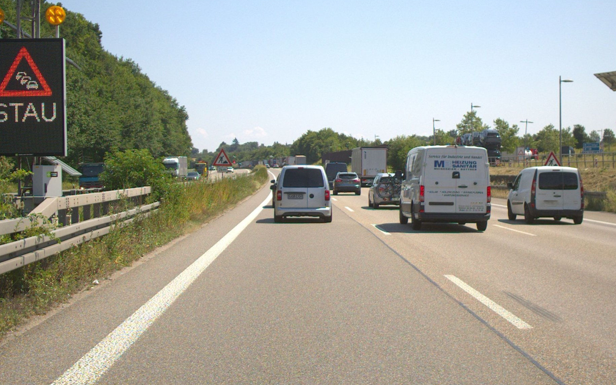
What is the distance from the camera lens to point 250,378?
889 centimetres

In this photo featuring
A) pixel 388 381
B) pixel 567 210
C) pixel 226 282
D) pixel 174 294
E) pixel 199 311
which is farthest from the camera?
pixel 567 210

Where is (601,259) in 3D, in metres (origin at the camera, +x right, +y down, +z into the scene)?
(5.46, 1.24, 21.54)

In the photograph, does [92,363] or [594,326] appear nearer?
[92,363]

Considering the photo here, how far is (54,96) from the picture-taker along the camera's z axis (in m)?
20.2

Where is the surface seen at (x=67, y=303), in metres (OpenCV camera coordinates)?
(-2.77, 1.28, 13.34)

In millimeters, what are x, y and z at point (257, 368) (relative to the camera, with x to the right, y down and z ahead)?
(-404, 1417, 9342)

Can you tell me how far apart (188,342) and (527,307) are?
4.80 meters

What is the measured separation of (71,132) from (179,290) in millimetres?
5941

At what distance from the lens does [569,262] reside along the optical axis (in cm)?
2068

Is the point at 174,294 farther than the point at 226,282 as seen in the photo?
No

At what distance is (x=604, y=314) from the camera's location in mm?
13111

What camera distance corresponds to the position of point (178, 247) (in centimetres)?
2444

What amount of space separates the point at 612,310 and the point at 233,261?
27.3 ft

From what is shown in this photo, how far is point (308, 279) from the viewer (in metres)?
17.1

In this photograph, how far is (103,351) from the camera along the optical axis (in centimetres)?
1005

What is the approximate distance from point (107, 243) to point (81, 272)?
11.9ft

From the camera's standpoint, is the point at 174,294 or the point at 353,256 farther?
the point at 353,256

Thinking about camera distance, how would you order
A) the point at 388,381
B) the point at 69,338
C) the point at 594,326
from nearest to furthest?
1. the point at 388,381
2. the point at 69,338
3. the point at 594,326

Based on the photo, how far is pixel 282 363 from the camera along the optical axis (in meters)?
9.53

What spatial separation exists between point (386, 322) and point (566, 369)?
3.02 m

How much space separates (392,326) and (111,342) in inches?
115

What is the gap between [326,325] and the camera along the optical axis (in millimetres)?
11963
